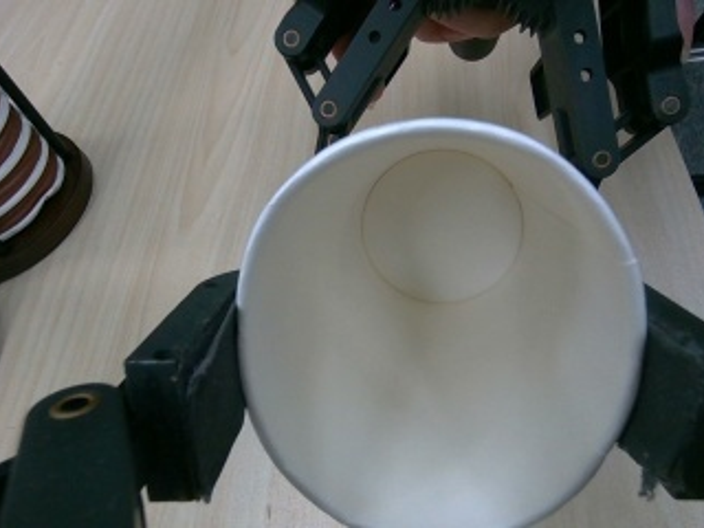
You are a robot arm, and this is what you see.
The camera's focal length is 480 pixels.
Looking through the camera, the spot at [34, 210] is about 261 mm away.
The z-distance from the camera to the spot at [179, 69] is 336 mm.
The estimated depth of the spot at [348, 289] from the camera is 129 mm.
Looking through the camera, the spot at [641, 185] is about 222 mm away.
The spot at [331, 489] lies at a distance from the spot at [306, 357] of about 25 mm.
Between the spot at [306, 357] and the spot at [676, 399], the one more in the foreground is the spot at [676, 399].
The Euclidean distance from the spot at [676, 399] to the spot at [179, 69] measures 351 mm.
